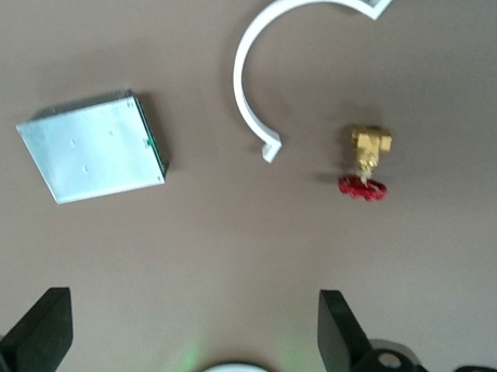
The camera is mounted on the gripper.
distance gripper fingertips→the white curved strip at (375, 5)? No need to be exact.

approx. 31 cm

